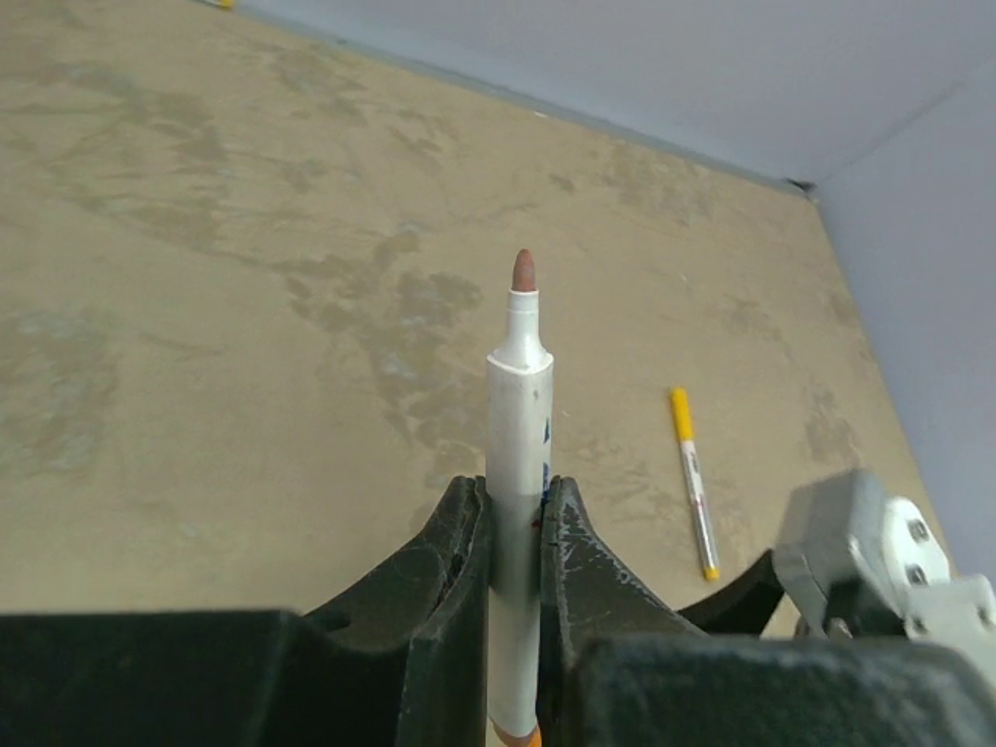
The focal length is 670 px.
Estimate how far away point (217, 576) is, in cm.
29.7
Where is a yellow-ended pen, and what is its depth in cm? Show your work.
Location: (677, 392)
Edge pixels: (676, 387), (713, 578)
Span in pixels = √((713 - 676)² + (578 - 387)²) = 195 px
True span ≈ 14.1 cm
Depth = focal length · true span / span in pixels = 670 · 14.1 / 195 = 48.4 cm
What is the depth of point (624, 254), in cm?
55.5
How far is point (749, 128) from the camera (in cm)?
71.0
